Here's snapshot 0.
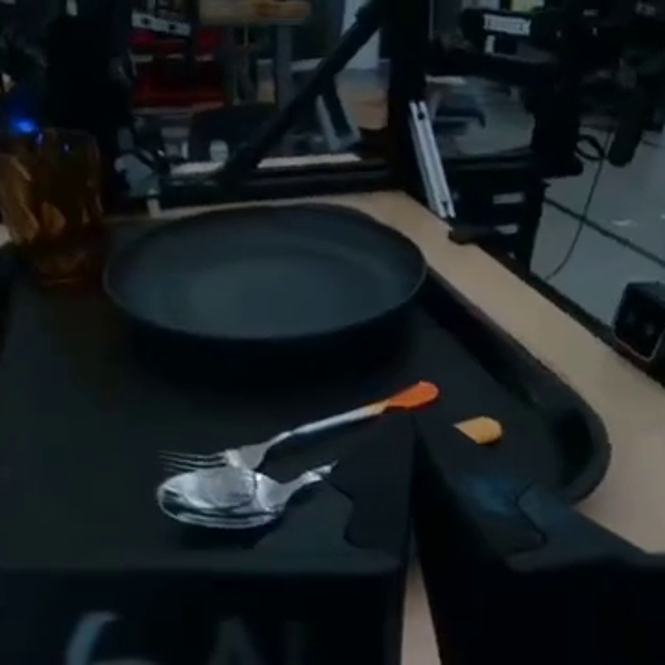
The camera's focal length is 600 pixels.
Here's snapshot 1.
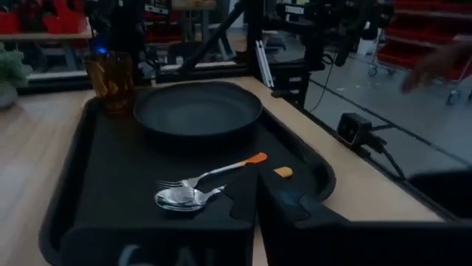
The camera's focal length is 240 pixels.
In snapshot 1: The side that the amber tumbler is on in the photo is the left.
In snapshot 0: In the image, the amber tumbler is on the left.
